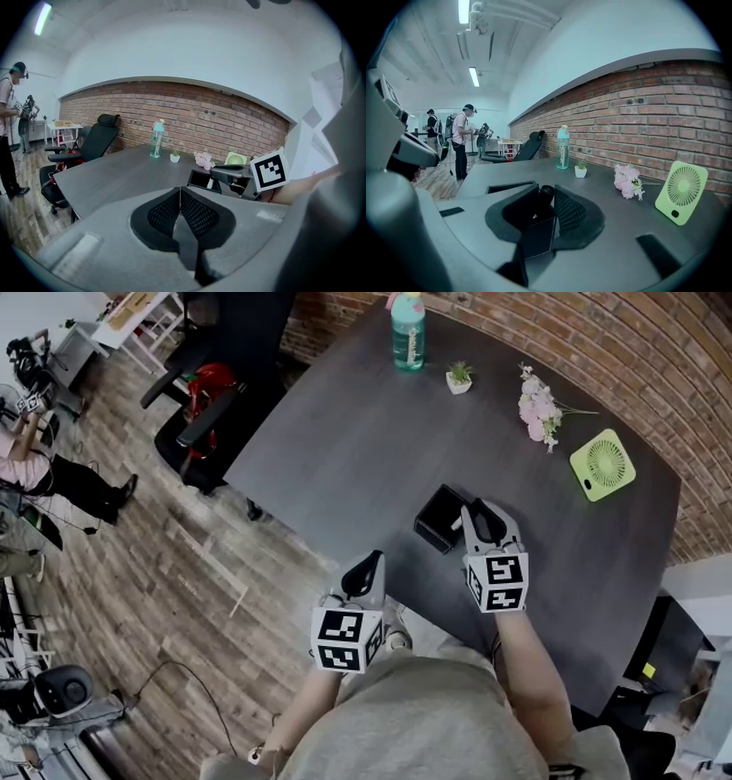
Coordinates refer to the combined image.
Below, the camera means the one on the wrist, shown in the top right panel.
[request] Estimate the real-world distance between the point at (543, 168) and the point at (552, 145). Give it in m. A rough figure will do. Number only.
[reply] 0.61
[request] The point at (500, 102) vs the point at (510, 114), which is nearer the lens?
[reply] point at (510, 114)
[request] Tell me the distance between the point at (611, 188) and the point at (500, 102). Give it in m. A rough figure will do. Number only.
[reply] 5.02
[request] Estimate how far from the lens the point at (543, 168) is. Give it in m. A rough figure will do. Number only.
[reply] 0.54
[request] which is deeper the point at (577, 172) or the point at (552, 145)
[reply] point at (552, 145)
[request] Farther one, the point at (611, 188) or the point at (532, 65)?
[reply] point at (532, 65)
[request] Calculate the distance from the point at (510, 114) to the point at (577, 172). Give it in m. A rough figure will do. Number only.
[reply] 3.54
